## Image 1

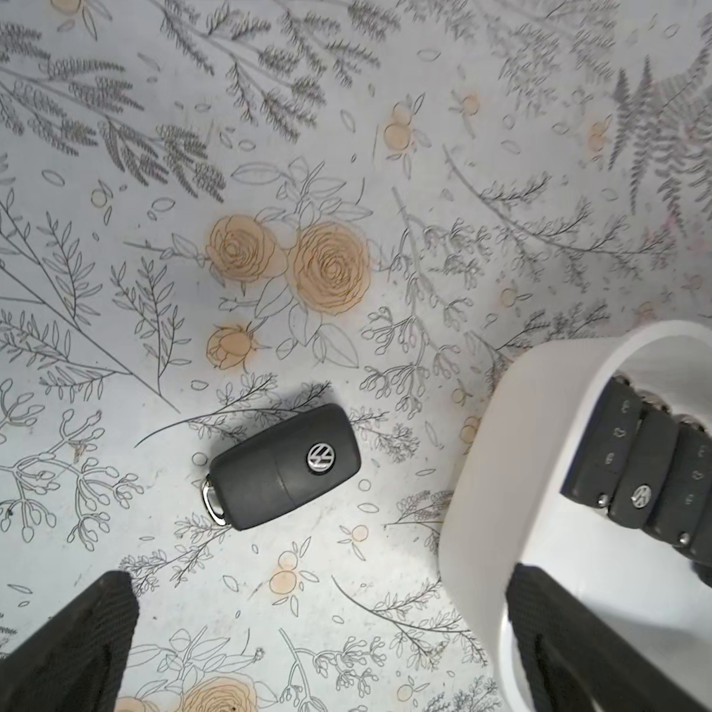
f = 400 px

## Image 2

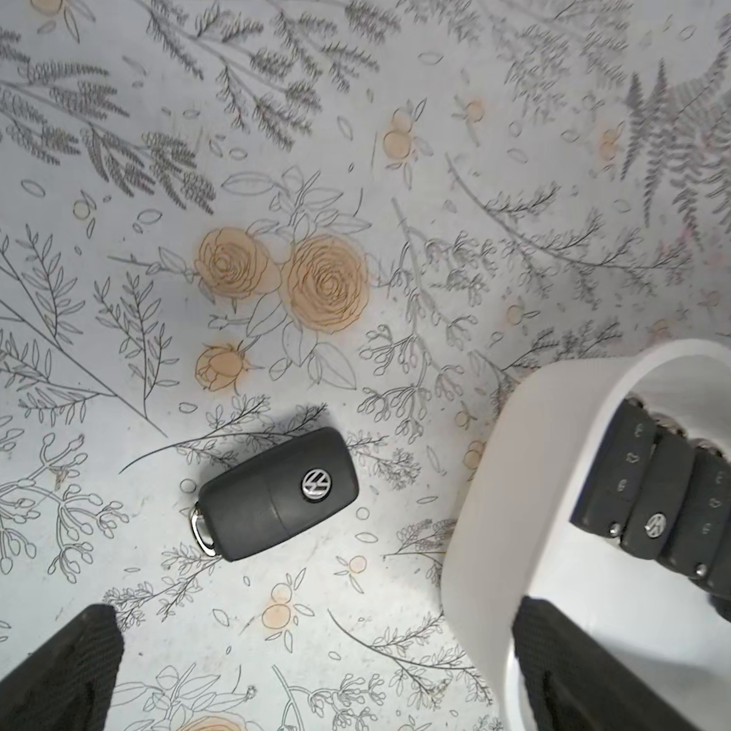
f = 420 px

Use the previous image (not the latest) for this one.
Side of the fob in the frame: right.
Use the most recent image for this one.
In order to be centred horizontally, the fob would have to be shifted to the left.
